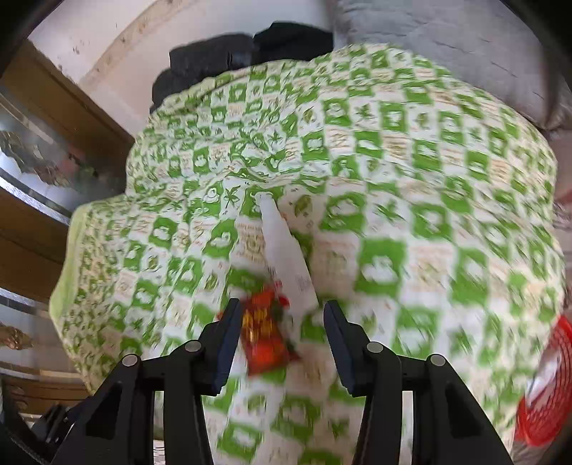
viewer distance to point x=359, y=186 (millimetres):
200
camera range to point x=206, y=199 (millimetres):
257
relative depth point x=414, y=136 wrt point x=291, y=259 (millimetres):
55
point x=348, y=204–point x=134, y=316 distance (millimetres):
302
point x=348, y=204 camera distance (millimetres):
189
